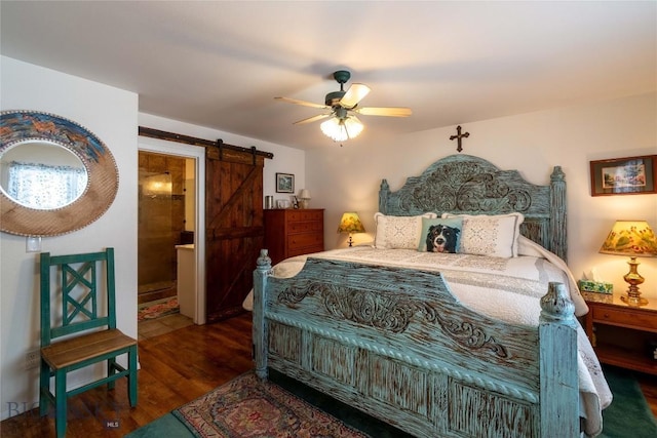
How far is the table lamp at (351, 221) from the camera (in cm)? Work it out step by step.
Opposite edges: (337, 230), (365, 230)
Physical size ≈ 37.8 cm
Size in pixels = 365 - 337 = 28 px
Focal length ≈ 300 px
Depth = focal length * physical size / size in pixels = 300 * 37.8 / 28 = 405.0 cm
